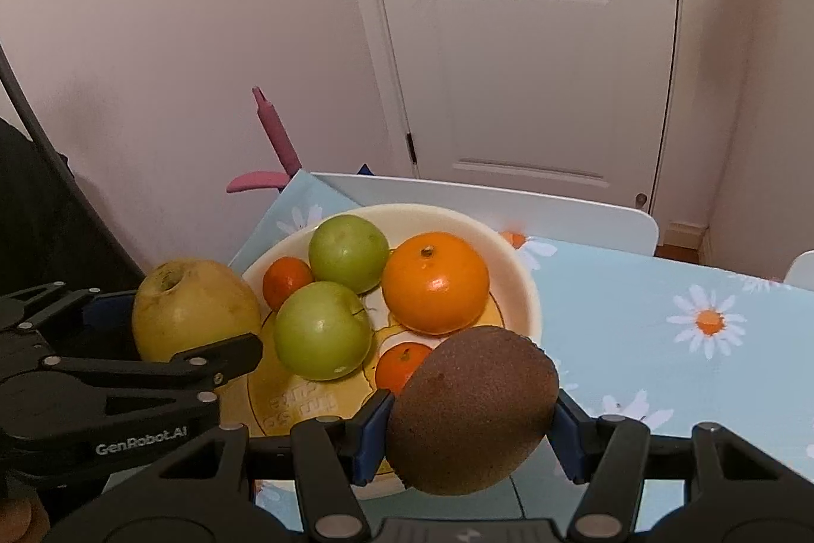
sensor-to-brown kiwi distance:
5 in
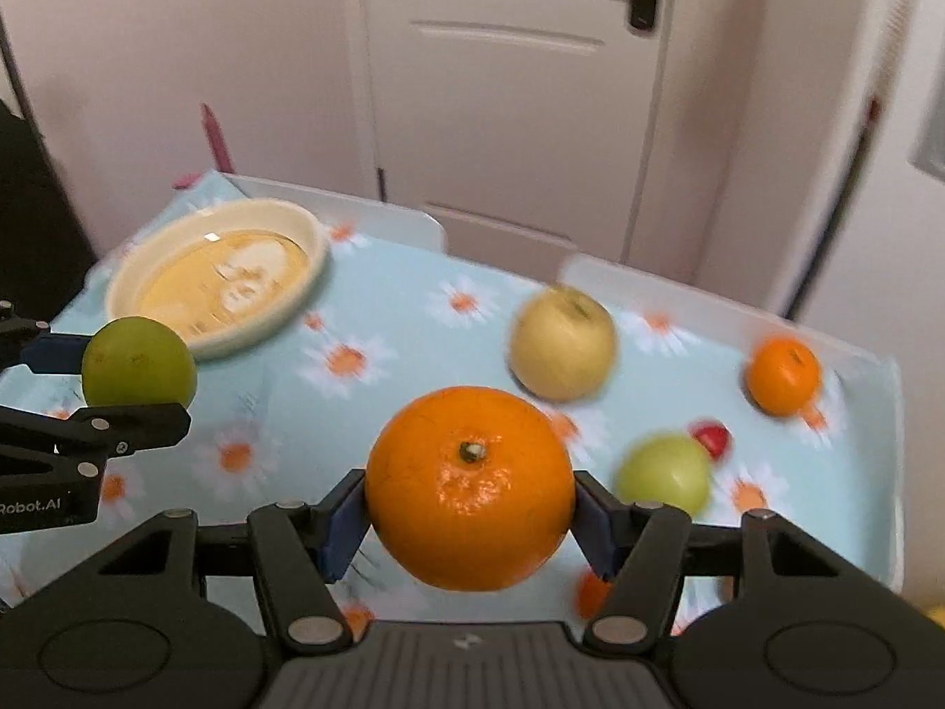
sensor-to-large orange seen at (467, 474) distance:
5 in
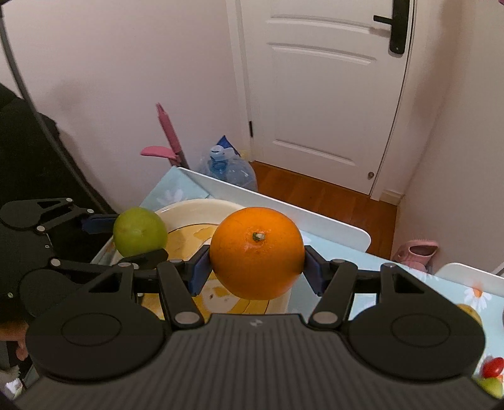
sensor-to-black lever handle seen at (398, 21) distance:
23 in
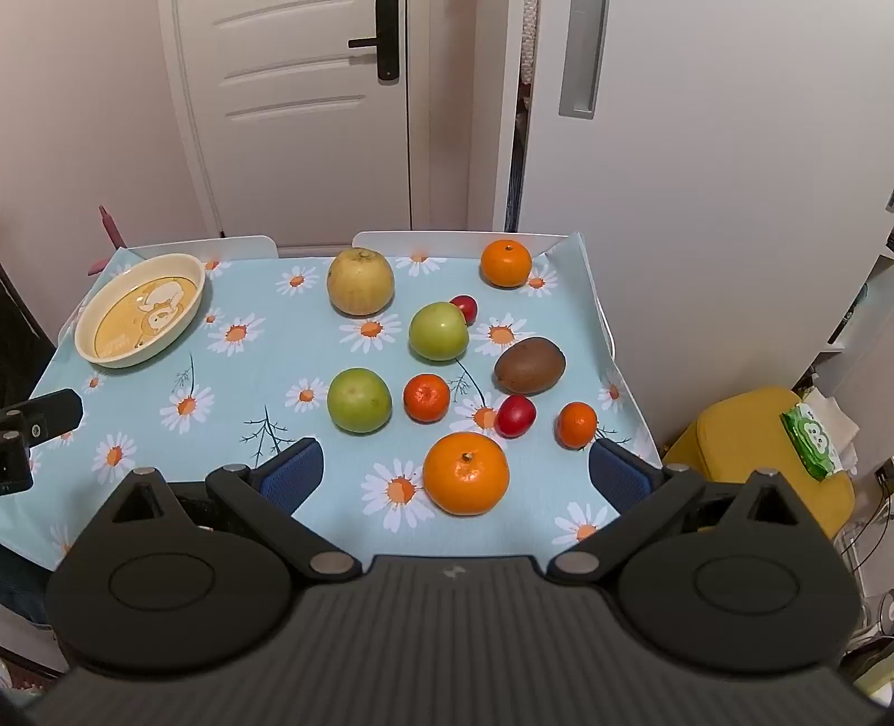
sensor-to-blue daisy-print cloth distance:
15 in
